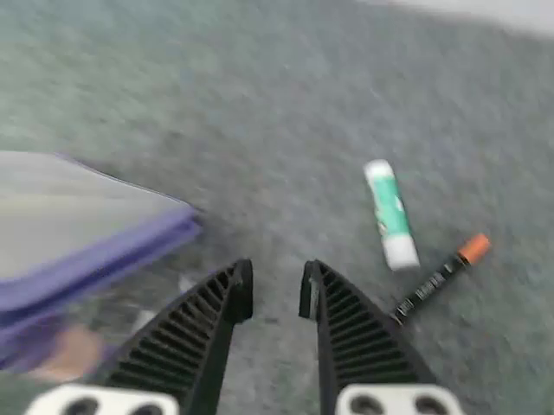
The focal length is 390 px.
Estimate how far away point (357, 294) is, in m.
0.111
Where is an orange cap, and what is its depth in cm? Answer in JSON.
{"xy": [478, 245], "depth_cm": 28.8}
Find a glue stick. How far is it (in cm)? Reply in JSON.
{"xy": [401, 254], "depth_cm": 26.8}
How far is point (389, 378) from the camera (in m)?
0.082
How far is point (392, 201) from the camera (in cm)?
28.3
